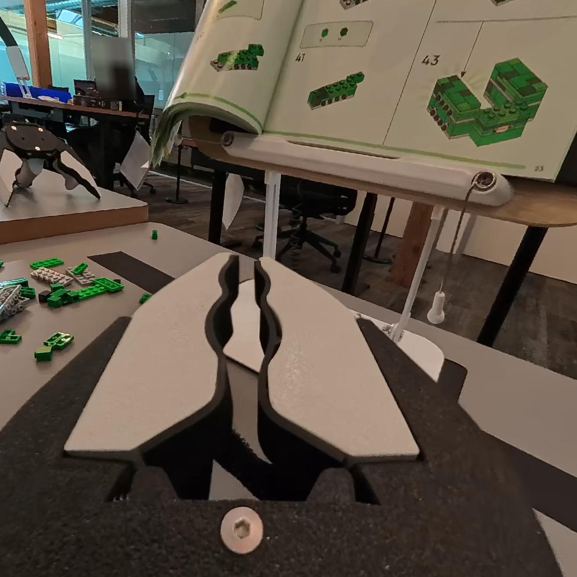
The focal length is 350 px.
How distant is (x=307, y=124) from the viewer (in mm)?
271

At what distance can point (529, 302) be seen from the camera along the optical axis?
2589mm

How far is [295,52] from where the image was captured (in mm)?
277

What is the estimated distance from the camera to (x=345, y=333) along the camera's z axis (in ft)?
0.305

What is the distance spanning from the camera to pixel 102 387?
7.1cm

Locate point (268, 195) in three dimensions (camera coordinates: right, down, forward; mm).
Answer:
(-22, -88, 337)

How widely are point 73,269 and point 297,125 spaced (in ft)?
0.934

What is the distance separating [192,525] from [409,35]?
29.4cm

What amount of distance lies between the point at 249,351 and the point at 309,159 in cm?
16.2

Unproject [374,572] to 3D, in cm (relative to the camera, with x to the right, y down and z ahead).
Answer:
(1.0, 3.6, 4.8)

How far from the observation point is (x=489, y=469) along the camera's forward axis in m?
0.066

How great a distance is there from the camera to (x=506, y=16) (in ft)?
0.734

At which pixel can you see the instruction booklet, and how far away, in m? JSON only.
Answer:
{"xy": [395, 23], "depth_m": 0.247}

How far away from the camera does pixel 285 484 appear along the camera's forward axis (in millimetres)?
197

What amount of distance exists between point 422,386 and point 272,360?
3.3 centimetres
